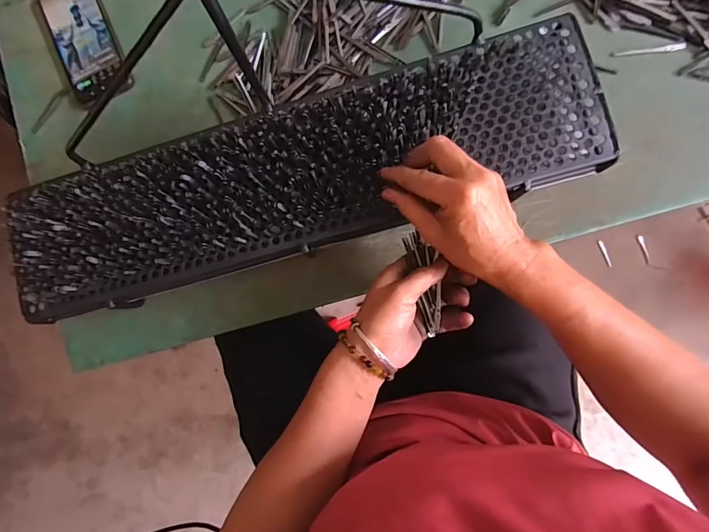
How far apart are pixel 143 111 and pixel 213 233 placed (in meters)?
0.228

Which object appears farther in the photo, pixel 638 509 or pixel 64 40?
pixel 64 40

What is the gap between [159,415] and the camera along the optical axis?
1064 mm

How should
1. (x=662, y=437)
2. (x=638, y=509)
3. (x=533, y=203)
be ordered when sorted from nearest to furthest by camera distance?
(x=638, y=509) < (x=662, y=437) < (x=533, y=203)

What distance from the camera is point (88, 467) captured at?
1072 mm

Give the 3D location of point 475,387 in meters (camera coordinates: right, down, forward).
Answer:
(0.137, 0.140, 0.452)

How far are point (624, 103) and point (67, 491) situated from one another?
149.9 cm

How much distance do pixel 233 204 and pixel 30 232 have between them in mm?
215

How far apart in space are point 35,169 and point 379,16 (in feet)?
1.514

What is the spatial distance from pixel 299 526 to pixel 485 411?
20.2 centimetres

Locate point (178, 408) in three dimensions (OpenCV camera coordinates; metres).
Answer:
(-0.500, 0.403, 1.056)

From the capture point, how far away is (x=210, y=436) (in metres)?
1.058

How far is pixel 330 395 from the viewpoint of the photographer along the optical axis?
321mm

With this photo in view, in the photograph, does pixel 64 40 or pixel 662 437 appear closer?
pixel 662 437

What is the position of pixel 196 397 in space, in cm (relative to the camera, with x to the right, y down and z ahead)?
(-44.5, 36.9, 104.8)

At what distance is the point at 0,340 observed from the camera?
1.153 meters

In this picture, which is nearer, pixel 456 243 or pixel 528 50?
pixel 456 243

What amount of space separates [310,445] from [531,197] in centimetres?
33.8

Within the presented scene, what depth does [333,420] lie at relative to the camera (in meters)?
0.319

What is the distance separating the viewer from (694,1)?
429 mm

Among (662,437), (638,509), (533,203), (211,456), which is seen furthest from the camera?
(211,456)

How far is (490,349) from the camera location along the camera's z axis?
45.2cm

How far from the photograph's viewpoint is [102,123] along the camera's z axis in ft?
1.495
